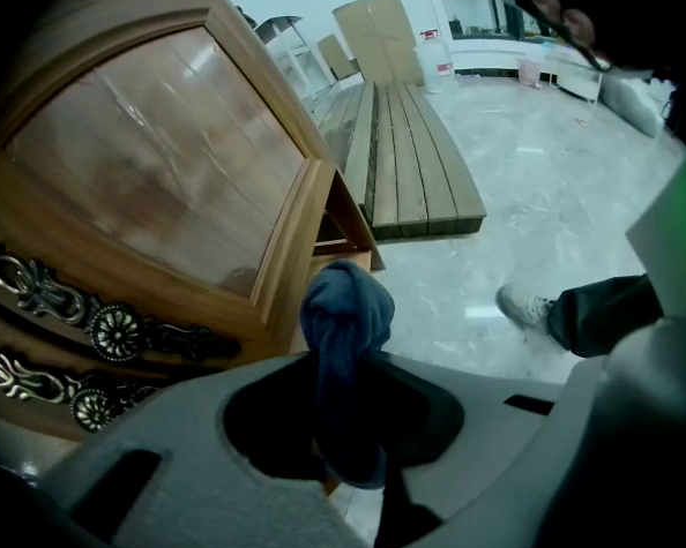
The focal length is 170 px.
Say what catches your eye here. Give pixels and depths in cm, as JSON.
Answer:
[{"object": "cloth", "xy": [347, 320], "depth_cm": 10.0}]

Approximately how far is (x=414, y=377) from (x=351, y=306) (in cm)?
5.0

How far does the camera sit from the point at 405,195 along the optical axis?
0.527 m

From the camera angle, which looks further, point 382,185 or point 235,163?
point 382,185

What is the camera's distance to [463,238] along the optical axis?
493 mm

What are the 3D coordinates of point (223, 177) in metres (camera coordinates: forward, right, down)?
(0.099, -0.085, -0.068)

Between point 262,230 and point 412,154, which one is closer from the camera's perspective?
point 262,230

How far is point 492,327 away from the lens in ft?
1.233

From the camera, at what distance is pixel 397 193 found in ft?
1.786

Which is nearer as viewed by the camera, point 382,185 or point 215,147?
point 215,147

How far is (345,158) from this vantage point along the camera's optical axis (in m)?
0.591

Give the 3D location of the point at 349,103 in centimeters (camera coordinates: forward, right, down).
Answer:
(92.6, 5.2, -121.1)

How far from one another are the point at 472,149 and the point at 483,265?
2.024ft

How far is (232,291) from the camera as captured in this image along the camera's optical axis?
0.112m

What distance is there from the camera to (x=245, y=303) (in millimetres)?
118

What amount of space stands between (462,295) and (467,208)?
9.98 inches

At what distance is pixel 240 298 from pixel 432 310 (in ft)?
1.569

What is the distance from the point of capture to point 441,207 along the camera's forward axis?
0.461m
